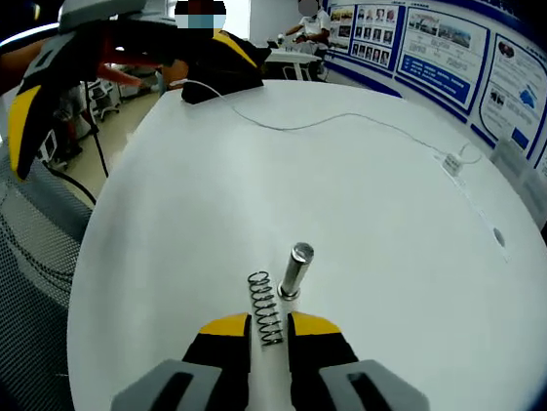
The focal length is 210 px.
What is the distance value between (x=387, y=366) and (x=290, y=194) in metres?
0.181

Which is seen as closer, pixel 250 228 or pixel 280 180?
pixel 250 228

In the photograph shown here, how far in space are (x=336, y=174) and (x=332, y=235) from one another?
94mm

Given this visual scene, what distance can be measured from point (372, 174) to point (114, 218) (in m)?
0.317

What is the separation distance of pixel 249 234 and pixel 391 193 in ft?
0.586

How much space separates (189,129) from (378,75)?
304.2cm

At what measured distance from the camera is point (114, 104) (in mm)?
2831

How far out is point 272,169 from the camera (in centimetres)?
23.9

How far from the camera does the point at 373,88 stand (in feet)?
7.921

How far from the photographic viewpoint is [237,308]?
128 millimetres

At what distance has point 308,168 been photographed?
0.245 metres

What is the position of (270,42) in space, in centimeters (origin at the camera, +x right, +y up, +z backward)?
(-3.2, 244.9, -237.8)

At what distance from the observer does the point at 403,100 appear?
27.03 inches

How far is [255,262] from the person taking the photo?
0.510 ft

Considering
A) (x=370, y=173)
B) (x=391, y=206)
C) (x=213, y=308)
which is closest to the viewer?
(x=213, y=308)

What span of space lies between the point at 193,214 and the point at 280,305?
0.114 meters

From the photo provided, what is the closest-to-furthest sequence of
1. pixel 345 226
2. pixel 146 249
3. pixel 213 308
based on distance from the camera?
pixel 213 308
pixel 146 249
pixel 345 226

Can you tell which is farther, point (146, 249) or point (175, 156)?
point (175, 156)

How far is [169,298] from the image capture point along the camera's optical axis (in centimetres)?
12.8

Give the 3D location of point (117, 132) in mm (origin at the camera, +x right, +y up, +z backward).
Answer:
(-2117, 1043, -2096)

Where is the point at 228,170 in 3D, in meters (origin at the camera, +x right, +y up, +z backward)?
(-0.052, 0.041, -0.233)

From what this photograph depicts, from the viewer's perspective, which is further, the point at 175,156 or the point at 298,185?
the point at 175,156

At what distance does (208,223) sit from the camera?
179 millimetres
